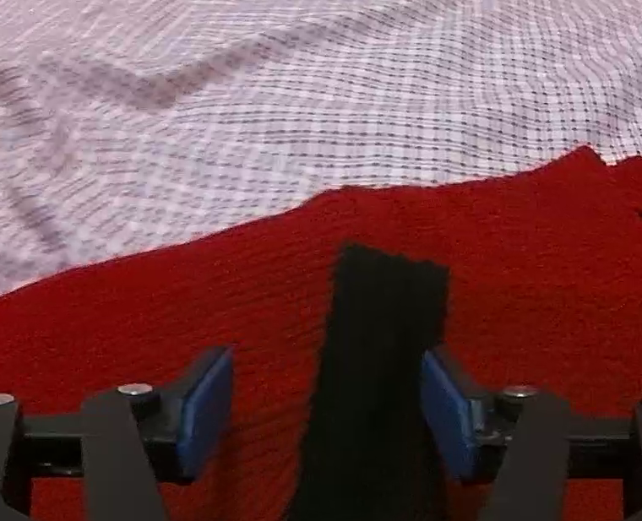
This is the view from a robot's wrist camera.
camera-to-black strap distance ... 17.4 cm
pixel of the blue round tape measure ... Not in this picture
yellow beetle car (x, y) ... Not in this picture
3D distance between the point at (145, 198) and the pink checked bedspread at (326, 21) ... 17.2 cm
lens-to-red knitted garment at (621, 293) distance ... 20.4 cm
